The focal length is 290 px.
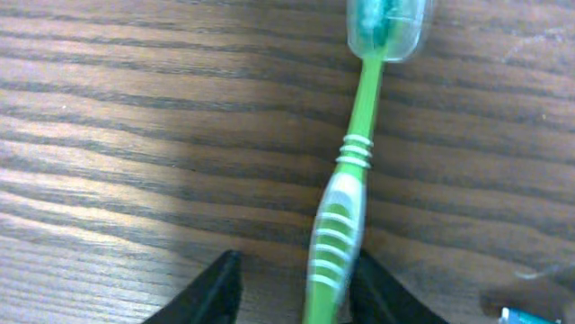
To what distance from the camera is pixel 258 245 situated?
0.102 m

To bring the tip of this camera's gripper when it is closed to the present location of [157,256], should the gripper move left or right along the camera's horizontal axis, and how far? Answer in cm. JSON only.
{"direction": "left", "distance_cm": 4.6}

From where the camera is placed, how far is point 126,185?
10.5 cm

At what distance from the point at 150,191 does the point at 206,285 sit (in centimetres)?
4.9

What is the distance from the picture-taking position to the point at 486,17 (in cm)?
9.7

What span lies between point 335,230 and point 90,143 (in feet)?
0.305

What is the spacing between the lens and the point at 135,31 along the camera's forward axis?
105 millimetres

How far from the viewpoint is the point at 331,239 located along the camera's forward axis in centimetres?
9.0

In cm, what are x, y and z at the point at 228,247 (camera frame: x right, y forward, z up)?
(-2.1, 10.3, -3.0)

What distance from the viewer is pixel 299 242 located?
3.96 inches

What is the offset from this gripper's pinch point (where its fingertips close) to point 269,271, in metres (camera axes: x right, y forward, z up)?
(-0.006, 0.006, -0.004)

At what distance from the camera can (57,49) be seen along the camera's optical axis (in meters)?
0.107

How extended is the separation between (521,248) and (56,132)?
0.554 ft

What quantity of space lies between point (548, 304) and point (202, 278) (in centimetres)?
11.1

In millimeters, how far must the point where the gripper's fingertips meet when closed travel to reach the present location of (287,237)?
10

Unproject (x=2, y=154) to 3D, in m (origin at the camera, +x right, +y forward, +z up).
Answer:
(-0.107, 0.108, 0.003)

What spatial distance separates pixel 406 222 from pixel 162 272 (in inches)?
3.45

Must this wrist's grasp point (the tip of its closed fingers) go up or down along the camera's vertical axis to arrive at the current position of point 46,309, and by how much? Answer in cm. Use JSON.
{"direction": "down", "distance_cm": 2.0}

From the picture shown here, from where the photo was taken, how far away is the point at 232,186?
0.103 metres

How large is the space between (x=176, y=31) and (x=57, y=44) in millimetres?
46

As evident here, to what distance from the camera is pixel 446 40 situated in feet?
0.322

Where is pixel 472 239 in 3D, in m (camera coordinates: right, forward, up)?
(0.061, 0.097, -0.026)
